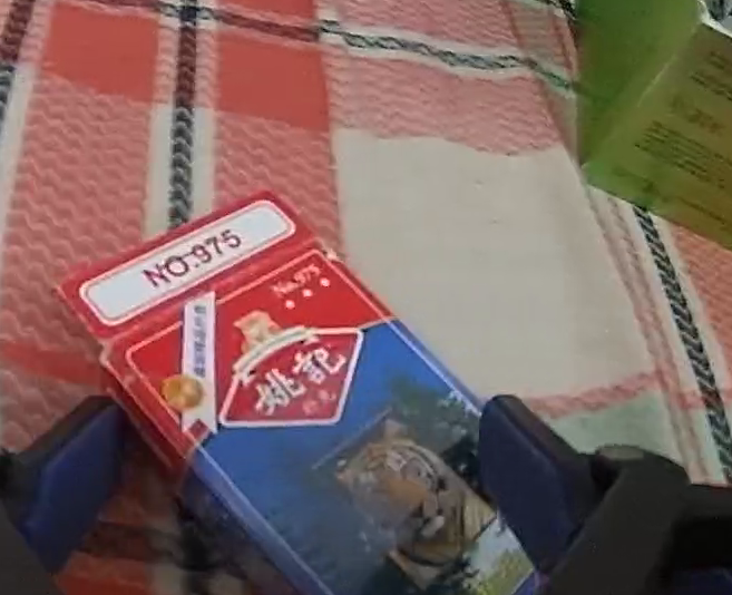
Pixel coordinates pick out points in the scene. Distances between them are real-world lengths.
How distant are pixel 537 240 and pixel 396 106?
0.187 ft

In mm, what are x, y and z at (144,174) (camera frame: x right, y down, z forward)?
(-54, -30, 197)

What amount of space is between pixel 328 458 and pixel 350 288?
0.121ft

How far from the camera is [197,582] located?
0.150 metres

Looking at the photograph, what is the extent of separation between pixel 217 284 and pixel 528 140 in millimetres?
129

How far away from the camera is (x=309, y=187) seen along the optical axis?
0.214m

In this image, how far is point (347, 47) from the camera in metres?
0.249

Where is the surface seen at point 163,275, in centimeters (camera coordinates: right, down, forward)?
(-3.8, -0.4, 15.5)

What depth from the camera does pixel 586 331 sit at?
0.706ft

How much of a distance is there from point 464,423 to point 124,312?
0.216ft

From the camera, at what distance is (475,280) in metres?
0.214

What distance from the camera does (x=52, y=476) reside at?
107 millimetres

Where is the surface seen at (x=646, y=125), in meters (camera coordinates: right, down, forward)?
(0.083, -0.049, 0.230)

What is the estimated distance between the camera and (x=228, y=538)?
5.61 inches

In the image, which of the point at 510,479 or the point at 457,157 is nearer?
the point at 510,479

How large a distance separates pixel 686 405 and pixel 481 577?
10.4 centimetres

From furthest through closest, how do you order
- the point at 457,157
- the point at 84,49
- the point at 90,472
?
the point at 457,157
the point at 84,49
the point at 90,472

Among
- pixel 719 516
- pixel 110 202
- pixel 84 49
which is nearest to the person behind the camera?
pixel 719 516

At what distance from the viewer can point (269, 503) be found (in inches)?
5.38

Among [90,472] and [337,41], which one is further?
[337,41]

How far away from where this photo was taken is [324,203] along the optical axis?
212mm

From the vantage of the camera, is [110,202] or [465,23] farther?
[465,23]

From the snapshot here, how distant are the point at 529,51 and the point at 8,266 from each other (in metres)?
0.190
